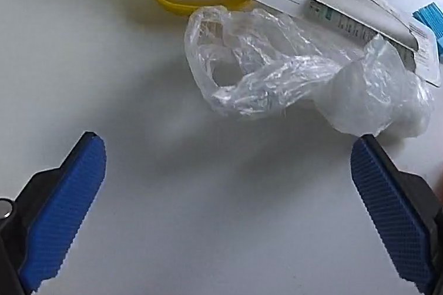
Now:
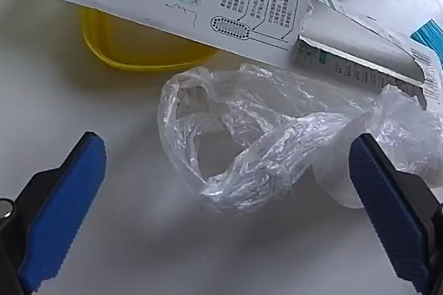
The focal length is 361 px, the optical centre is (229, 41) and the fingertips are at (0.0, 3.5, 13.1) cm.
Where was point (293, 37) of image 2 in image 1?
out of view
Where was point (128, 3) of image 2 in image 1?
out of view
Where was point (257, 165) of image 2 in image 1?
[259, 84]
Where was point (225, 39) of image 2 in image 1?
out of view
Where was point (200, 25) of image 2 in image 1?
out of view
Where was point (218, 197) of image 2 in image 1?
[225, 101]
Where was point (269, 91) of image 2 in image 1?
[274, 33]
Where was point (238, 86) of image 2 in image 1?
[249, 26]
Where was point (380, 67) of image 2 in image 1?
[377, 29]
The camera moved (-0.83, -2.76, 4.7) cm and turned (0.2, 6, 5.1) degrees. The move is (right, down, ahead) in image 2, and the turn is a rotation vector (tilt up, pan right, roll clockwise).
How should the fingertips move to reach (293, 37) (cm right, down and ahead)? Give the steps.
In image 1: out of view, so can't triangulate
Estimated depth ≈ 16.1 cm
Right of the camera = (x - centre x) × depth / focal length = (293 - 229) × 16.1 / 361 = 2.9 cm
Down from the camera = (y - centre y) × depth / focal length = (37 - 41) × 16.1 / 361 = -0.2 cm
From the fingertips = (right, down, depth) - fingertips = (2.9, -0.2, 16.1) - (0.0, 3.5, 13.1) = (2.9, -3.7, 3.0) cm
Is that point where the fingertips would close? no
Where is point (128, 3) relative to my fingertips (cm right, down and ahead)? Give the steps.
In image 1: out of view, so can't triangulate
Estimated depth ≈ 15.2 cm
Right of the camera ≈ -4.4 cm
Down from the camera ≈ -1.7 cm
From the fingertips = (right, down, depth) - fingertips = (-4.4, -1.7, 15.2) - (0.0, 3.5, 13.1) = (-4.4, -5.2, 2.1) cm
Is that point where the fingertips would close? no
